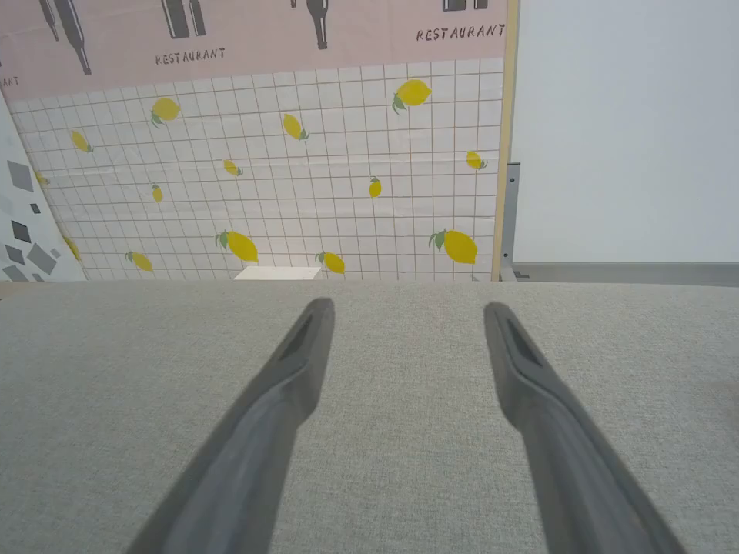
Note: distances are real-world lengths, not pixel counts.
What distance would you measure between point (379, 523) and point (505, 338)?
0.532 ft

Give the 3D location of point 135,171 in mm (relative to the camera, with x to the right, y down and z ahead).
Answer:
(-612, -276, 1026)

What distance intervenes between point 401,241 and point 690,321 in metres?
0.674

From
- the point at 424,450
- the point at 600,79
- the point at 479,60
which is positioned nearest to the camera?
the point at 424,450

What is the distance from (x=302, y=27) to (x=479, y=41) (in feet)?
1.200

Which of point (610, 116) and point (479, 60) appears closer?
point (479, 60)

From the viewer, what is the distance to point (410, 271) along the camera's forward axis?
987mm

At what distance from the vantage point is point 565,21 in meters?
0.806

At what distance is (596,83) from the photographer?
2.776 feet

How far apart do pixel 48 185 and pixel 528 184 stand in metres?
1.333

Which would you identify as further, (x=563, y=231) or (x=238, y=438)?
(x=563, y=231)

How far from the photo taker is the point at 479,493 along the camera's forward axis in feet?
0.679

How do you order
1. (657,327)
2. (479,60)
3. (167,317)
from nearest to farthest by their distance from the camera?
(657,327) → (167,317) → (479,60)

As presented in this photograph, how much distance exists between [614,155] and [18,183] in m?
1.632

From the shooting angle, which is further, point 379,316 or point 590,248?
point 590,248

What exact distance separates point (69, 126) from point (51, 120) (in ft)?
0.182

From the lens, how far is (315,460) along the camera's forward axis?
24.0cm

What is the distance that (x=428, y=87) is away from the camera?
2.583ft

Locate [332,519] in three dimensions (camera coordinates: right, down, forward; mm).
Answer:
(-20, 132, 207)

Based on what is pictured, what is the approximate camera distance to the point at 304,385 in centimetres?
8.3

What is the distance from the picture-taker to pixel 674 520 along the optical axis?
0.178 m

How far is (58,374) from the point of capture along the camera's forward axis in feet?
1.151

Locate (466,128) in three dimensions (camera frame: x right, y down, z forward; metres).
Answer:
(0.210, -0.322, 0.805)
